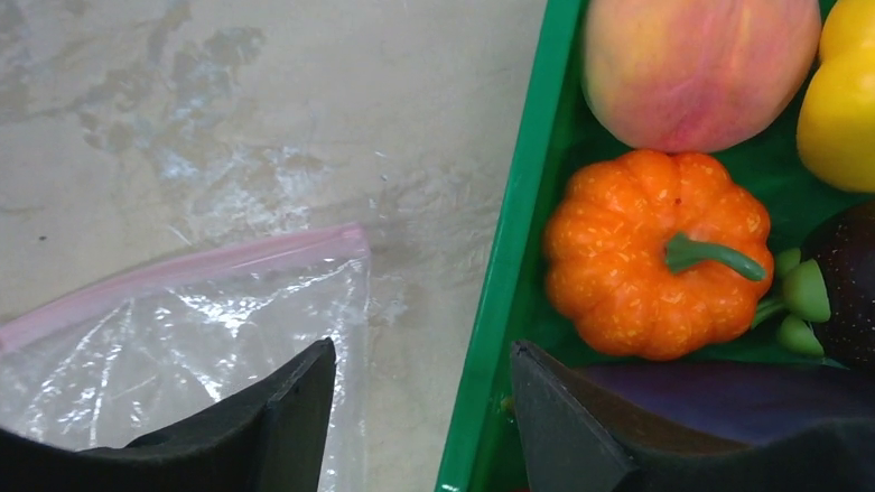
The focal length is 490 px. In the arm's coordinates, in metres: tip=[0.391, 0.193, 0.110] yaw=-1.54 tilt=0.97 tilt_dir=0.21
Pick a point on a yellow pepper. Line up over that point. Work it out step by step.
Yellow pepper: at (847, 114)
Going straight down, the gripper lands at: (470, 353)
Gap right in the picture ≈ 0.128 m
Gap up in the picture ≈ 0.074 m
Picture right, in the arm's axes = (cos(yaw), sin(yaw)) = (cos(-1.54), sin(-1.54)) = (0.031, -1.000)
Picture up, in the arm's axes = (-sin(yaw), cos(yaw)) = (1.000, 0.031)
Move = gap right · picture right + gap up · picture up = 0.128 · (0.031, -1.000) + 0.074 · (1.000, 0.031) = (0.078, -0.126) m
Goal = tip + move = (0.391, 0.193) + (0.078, -0.126) = (0.469, 0.067) m
Length of the move = √(0.078² + (-0.126)²) = 0.148 m
Lined up before moving (within 0.02 m)? 0.148 ≥ 0.02, so no
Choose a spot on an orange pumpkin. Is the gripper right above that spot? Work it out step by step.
Orange pumpkin: at (659, 279)
Going straight down, the gripper lands at: (470, 353)
Gap right in the picture ≈ 0.075 m
Gap up in the picture ≈ 0.027 m
Picture right, in the arm's axes = (cos(yaw), sin(yaw)) = (cos(-1.54), sin(-1.54)) = (0.031, -1.000)
Picture up, in the arm's axes = (-sin(yaw), cos(yaw)) = (1.000, 0.031)
Move = gap right · picture right + gap up · picture up = 0.075 · (0.031, -1.000) + 0.027 · (1.000, 0.031) = (0.029, -0.074) m
Goal = tip + move = (0.391, 0.193) + (0.029, -0.074) = (0.420, 0.119) m
Length of the move = √(0.029² + (-0.074)²) = 0.079 m
Lined up (within 0.02 m)? 0.079 ≥ 0.02, so no
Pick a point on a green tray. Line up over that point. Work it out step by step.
Green tray: at (537, 179)
Going straight down, the gripper lands at: (470, 353)
Gap right in the picture ≈ 0.035 m
Gap up in the picture ≈ 0.063 m
Picture right, in the arm's axes = (cos(yaw), sin(yaw)) = (cos(-1.54), sin(-1.54)) = (0.031, -1.000)
Picture up, in the arm's axes = (-sin(yaw), cos(yaw)) = (1.000, 0.031)
Move = gap right · picture right + gap up · picture up = 0.035 · (0.031, -1.000) + 0.063 · (1.000, 0.031) = (0.064, -0.033) m
Goal = tip + move = (0.391, 0.193) + (0.064, -0.033) = (0.455, 0.160) m
Length of the move = √(0.064² + (-0.033)²) = 0.072 m
Lined up before moving (within 0.02 m)? 0.072 ≥ 0.02, so no
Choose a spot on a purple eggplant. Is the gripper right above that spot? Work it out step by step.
Purple eggplant: at (837, 271)
Going straight down, the gripper lands at: (470, 353)
Gap right in the picture ≈ 0.133 m
Gap up in the picture ≈ 0.029 m
Picture right, in the arm's axes = (cos(yaw), sin(yaw)) = (cos(-1.54), sin(-1.54)) = (0.031, -1.000)
Picture up, in the arm's axes = (-sin(yaw), cos(yaw)) = (1.000, 0.031)
Move = gap right · picture right + gap up · picture up = 0.133 · (0.031, -1.000) + 0.029 · (1.000, 0.031) = (0.033, -0.132) m
Goal = tip + move = (0.391, 0.193) + (0.033, -0.132) = (0.424, 0.061) m
Length of the move = √(0.033² + (-0.132)²) = 0.136 m
Lined up (within 0.02 m)? 0.136 ≥ 0.02, so no
